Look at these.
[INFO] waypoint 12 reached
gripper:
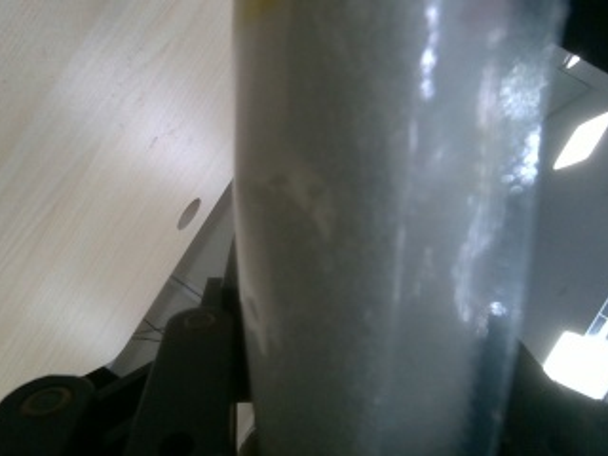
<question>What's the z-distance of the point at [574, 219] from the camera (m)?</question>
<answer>2.348</answer>
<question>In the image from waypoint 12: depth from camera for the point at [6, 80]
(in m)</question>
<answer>0.192</answer>
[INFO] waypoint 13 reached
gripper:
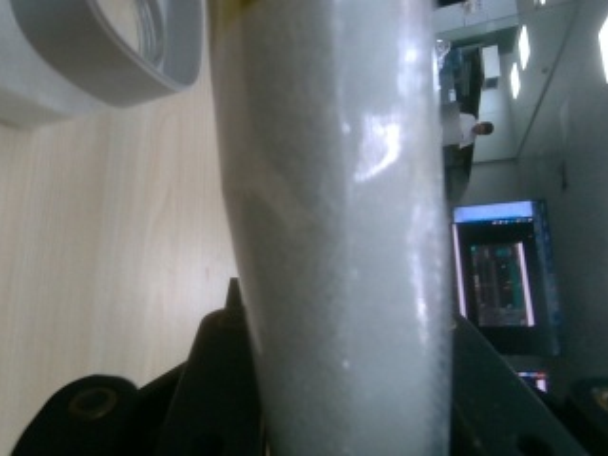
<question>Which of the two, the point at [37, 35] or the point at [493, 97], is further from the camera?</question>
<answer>point at [493, 97]</answer>
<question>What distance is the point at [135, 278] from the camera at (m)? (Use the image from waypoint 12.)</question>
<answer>0.524</answer>
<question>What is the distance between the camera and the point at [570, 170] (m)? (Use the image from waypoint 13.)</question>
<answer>2.571</answer>
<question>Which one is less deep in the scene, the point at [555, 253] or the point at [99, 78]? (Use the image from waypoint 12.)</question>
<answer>point at [99, 78]</answer>
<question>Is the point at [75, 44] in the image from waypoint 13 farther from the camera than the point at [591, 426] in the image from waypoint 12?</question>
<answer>yes</answer>
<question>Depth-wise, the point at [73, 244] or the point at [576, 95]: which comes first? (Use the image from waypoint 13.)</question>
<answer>point at [73, 244]</answer>
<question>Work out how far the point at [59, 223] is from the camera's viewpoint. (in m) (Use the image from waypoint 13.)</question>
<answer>0.232</answer>
